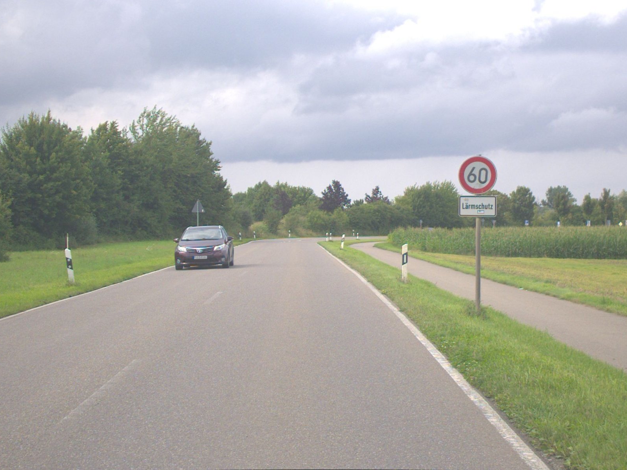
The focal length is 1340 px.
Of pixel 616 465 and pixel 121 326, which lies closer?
pixel 616 465

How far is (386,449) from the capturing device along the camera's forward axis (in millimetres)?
8792

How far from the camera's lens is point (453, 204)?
68.8 feet

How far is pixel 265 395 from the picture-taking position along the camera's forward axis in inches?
443

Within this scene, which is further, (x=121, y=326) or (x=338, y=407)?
(x=121, y=326)

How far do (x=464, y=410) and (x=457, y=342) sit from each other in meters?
4.91

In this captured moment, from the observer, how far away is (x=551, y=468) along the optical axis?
328 inches

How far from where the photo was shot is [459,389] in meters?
11.8

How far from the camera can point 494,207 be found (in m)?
20.9

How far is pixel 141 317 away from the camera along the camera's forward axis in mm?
20716

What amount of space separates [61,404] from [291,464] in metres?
3.25

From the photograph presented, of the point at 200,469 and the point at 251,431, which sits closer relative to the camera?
the point at 200,469

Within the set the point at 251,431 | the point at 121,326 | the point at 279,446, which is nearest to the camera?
the point at 279,446

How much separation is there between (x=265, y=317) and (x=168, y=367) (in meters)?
6.60

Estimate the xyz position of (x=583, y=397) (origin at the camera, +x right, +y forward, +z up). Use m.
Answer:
(2.27, 11.31, -1.36)

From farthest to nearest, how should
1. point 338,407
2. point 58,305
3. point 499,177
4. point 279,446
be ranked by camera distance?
point 58,305, point 499,177, point 338,407, point 279,446

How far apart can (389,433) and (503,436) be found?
81 cm

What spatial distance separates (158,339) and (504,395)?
636 centimetres

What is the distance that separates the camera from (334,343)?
52.8 ft

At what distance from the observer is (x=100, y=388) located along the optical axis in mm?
11850

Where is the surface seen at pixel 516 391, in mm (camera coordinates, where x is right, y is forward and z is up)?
(1706, 11290, -1307)

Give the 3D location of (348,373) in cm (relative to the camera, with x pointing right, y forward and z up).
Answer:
(34, 1314, -134)

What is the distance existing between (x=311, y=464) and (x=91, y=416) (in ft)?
8.16
